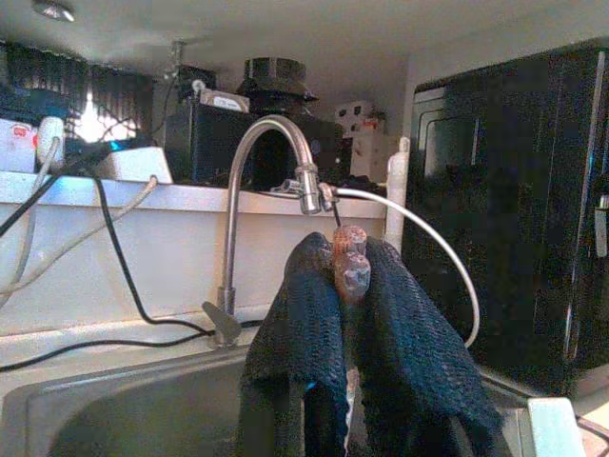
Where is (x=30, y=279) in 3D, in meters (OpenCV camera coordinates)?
(-0.319, 0.057, 0.441)

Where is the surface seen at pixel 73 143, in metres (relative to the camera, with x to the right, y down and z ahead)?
(-0.306, -0.114, 0.500)

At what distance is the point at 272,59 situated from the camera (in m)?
0.823

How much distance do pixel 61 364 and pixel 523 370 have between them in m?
0.626

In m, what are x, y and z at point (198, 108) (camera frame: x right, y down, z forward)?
(-0.192, -0.216, 0.677)

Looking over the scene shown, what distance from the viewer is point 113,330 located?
1.770ft

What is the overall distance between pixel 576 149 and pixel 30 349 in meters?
0.747

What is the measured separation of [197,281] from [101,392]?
0.691 ft

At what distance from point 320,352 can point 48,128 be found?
1.756 ft

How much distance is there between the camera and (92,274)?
0.517 meters

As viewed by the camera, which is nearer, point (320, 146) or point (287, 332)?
point (287, 332)

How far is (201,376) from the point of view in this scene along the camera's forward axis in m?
0.524

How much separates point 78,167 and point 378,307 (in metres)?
0.521

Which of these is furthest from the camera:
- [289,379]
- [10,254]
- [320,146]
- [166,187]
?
[320,146]

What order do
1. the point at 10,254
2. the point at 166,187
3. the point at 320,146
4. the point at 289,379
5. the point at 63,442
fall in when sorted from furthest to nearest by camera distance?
the point at 320,146 → the point at 166,187 → the point at 10,254 → the point at 63,442 → the point at 289,379

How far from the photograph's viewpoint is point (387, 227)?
2.465ft

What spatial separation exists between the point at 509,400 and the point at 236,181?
1.576 ft

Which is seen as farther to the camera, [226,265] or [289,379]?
[226,265]

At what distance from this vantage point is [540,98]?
53.1 cm

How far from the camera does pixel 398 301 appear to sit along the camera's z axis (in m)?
0.069

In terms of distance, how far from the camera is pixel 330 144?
81.5cm

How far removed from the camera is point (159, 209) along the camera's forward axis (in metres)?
0.559

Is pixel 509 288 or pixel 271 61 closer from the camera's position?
pixel 509 288
